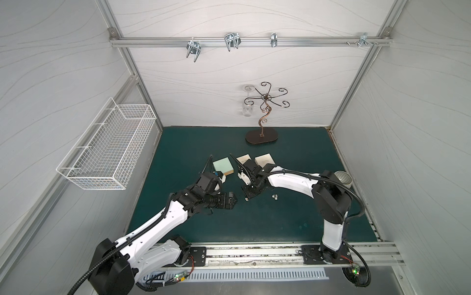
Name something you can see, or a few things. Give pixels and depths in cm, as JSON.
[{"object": "white wire basket", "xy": [128, 129], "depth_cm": 78.2}, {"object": "bronze swirl jewelry stand", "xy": [267, 104], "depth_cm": 98.8}, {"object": "white slotted cable duct", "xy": [313, 274], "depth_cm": 71.7}, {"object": "aluminium base rail", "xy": [360, 255], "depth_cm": 72.7}]
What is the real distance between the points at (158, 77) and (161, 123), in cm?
34.2
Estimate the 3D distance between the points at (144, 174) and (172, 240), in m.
0.536
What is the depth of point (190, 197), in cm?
57.1
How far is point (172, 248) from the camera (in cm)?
61.4
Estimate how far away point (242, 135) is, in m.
1.184
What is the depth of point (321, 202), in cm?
48.7
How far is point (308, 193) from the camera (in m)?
0.531
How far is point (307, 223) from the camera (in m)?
0.842
